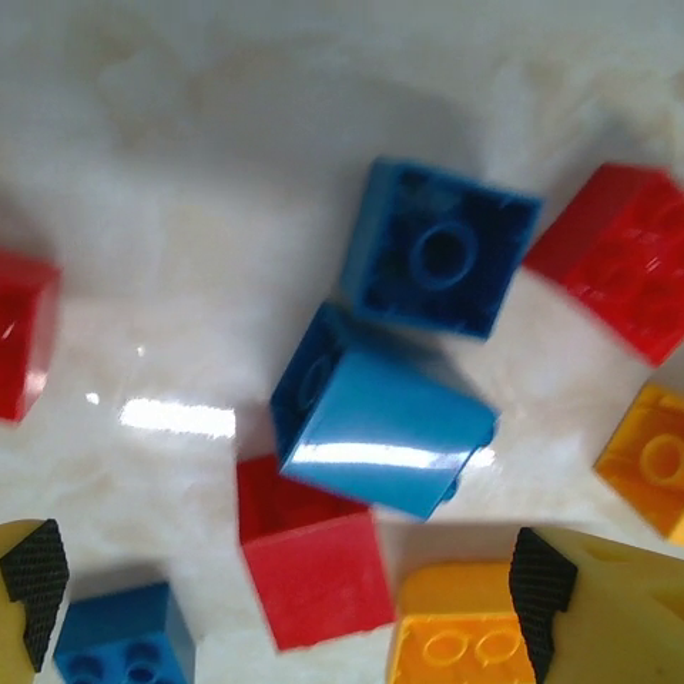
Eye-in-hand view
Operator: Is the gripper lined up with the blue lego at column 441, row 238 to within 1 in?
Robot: No
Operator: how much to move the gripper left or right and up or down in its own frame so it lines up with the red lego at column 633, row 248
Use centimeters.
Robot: It's 7.6 cm to the right and 3.8 cm up.
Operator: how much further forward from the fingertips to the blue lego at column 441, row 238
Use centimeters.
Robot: Approx. 4.8 cm.
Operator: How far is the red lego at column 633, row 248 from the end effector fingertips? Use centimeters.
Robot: 9.9 cm away.
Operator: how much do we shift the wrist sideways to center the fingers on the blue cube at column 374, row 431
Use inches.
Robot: I'd say 0.7 in to the right.
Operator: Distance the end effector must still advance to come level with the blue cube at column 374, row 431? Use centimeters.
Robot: 2.9 cm.
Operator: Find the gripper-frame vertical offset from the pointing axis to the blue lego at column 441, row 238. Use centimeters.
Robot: Go 4.0 cm up.
